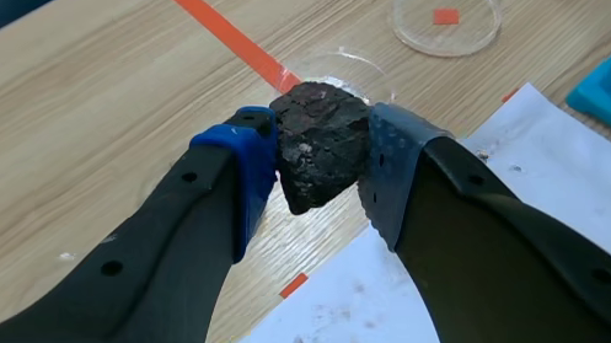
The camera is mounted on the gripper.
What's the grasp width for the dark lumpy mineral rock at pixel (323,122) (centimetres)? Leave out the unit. 2.5
